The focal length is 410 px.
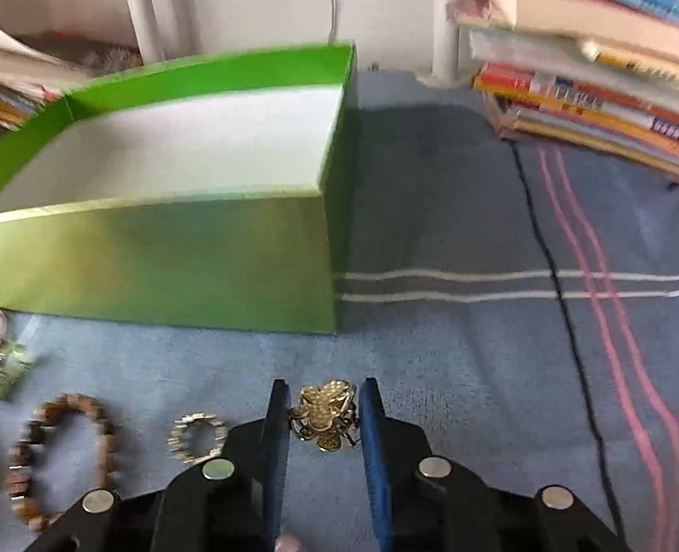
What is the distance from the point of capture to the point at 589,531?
5.2cm

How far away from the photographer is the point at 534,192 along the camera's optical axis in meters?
0.234

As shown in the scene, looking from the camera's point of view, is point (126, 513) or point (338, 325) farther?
point (338, 325)

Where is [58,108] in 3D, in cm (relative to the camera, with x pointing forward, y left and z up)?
(28.1, 25.4, 15.7)

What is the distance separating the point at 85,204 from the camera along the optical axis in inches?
5.10

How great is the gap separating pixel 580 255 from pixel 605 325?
0.158ft

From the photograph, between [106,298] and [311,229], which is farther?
[106,298]

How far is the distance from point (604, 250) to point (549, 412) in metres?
0.113

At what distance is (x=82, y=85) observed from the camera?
0.352 meters

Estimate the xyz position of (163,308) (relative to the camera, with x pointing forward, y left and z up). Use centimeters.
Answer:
(16.8, 7.8, -1.4)

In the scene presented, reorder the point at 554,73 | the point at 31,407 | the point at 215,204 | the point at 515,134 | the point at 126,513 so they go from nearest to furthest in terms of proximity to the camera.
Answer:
the point at 126,513 → the point at 215,204 → the point at 31,407 → the point at 554,73 → the point at 515,134

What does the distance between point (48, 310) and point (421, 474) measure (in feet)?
0.694

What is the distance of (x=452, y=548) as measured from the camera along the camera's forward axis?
5.3 cm

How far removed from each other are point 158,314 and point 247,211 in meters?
0.080

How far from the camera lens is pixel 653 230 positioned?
20.3 cm

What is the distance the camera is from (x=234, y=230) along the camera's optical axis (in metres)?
0.132

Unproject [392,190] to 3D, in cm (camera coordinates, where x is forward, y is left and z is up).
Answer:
(24.1, -3.2, 5.2)

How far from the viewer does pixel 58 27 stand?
41.5 cm

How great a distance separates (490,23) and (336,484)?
0.295 metres

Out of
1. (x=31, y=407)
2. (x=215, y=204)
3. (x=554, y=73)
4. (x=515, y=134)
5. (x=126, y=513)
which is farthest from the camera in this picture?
(x=515, y=134)

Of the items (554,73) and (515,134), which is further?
(515,134)

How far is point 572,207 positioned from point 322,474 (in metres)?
0.211

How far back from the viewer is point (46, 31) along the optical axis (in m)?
0.415
